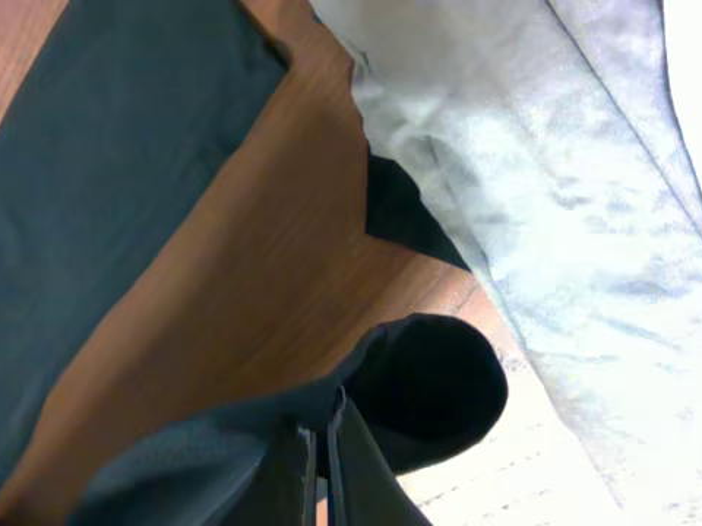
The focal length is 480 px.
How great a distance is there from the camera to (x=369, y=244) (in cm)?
24.1

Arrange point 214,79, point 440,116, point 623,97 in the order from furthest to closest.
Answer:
point 214,79 → point 440,116 → point 623,97

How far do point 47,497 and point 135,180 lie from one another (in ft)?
0.88

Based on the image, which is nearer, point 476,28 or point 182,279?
point 476,28

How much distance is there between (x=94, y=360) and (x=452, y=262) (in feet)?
0.80

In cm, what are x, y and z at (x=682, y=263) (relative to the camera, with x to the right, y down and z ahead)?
(12.2, 0.0, 18.2)

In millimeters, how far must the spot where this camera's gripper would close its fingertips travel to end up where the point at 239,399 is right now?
204

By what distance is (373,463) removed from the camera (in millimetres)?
67

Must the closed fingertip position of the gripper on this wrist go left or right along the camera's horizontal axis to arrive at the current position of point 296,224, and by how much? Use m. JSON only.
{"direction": "left", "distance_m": 0.022}

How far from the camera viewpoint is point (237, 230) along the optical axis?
0.26 m

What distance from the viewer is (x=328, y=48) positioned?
226 mm

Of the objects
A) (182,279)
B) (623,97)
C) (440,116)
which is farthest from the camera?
(182,279)

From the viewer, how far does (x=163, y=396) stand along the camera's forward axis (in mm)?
300

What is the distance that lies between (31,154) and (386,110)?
23.6cm

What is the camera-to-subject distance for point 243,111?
0.801ft

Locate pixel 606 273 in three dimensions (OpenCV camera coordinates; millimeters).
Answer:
(101, 4, 196)

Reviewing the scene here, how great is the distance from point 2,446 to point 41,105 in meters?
0.26

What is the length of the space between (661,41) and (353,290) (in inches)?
6.28

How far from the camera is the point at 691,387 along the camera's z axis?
0.20 m

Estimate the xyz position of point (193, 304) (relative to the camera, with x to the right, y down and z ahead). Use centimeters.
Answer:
(-9.4, 2.5, 27.8)

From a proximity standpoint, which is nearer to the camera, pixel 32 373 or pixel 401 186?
pixel 401 186

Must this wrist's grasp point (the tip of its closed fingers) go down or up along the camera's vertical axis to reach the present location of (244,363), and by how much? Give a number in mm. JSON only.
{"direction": "down", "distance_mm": 25}

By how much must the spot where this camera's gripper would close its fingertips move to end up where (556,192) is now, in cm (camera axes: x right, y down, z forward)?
(8.6, -6.2, 9.5)

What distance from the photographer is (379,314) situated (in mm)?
247

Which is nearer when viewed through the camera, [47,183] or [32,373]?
[47,183]

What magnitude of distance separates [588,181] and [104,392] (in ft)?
1.02

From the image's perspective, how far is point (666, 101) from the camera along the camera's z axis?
0.547 ft
